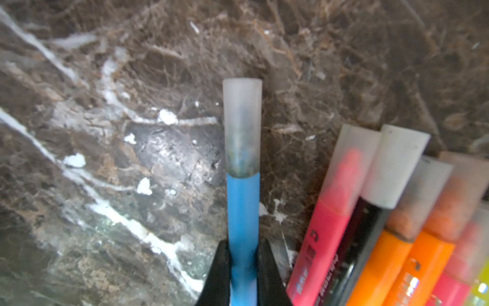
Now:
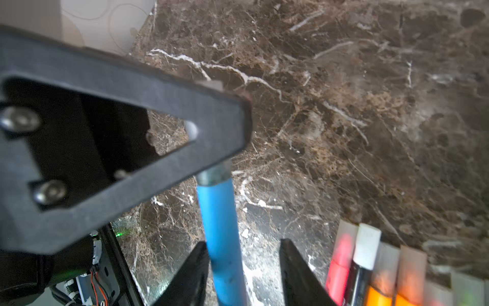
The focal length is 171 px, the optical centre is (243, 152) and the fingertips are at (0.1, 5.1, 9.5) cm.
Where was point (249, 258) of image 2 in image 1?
[163, 227]
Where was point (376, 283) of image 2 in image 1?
[396, 224]
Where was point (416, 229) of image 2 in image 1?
[471, 119]
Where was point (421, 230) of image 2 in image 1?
[480, 120]
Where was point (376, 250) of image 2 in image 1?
[410, 174]
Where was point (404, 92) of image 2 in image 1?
out of view
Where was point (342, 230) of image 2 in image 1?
[347, 144]
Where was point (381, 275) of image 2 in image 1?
[407, 211]
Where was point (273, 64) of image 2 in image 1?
out of view
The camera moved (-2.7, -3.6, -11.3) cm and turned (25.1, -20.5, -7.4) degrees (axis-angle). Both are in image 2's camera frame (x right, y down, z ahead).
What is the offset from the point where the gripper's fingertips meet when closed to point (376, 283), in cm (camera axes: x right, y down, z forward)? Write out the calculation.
In image 1: (396, 224)
Lens distortion: small
With the camera's turn undone = (396, 224) rotated by (-25.1, 20.5, 7.4) degrees = (757, 567)
Parallax in x = 757 - 376 = 381 px
Pixels from centre = 757 - 243 = 514 px
Depth = (focal length × move right - pixels from centre × move ahead) / parallax = (171 × (-2.7) - 514 × (-11.3)) / 381 = (-461.7 - (-5808.2)) / 381 = 5346.5 / 381 = 14.0 cm
Right of the camera ≈ 10.9 cm
Down from the camera ≈ 10.0 cm
Offset = (right, down, depth) - fingertips = (10.9, 10.0, 14.0) - (0.1, 5.1, 9.5) = (10.8, 4.9, 4.5) cm
Between the fingers? no
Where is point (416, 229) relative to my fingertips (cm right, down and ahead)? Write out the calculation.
In image 1: (471, 119)
Lens distortion: small
With the camera's turn undone = (471, 119) rotated by (-25.1, 20.5, 7.4) degrees = (871, 280)
Parallax in x = 871 - 416 = 455 px
Pixels from centre = 871 - 243 = 628 px
Depth = (focal length × move right - pixels from centre × move ahead) / parallax = (171 × (-2.7) - 628 × (-11.3)) / 455 = (-461.7 - (-7096.4)) / 455 = 6634.7 / 455 = 14.6 cm
Right of the camera ≈ 14.8 cm
Down from the camera ≈ 6.2 cm
Offset = (right, down, depth) - fingertips = (14.8, 6.2, 14.6) - (0.1, 5.1, 9.5) = (14.7, 1.1, 5.1) cm
Between the fingers? no
